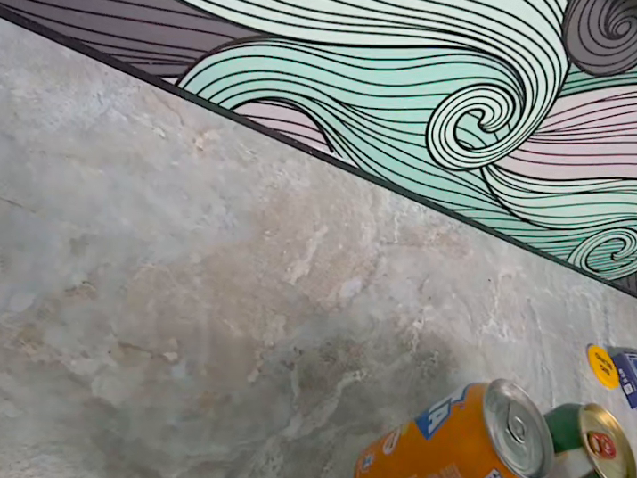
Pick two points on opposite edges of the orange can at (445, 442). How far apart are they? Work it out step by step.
Actual span: about 9.6 cm
Edges: (382, 438), (552, 451)
Span in the image = sqrt((552 - 382)^2 + (451 - 438)^2) = 170 px
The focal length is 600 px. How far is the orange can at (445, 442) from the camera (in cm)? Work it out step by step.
Depth = focal length * actual span / span in the image = 600 * 9.6 / 170 = 33.9 cm
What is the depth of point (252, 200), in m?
0.46
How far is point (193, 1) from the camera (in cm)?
44.9
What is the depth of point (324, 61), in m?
0.51
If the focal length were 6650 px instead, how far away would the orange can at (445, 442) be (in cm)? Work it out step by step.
Depth = focal length * actual span / span in the image = 6650 * 9.6 / 170 = 375.5 cm
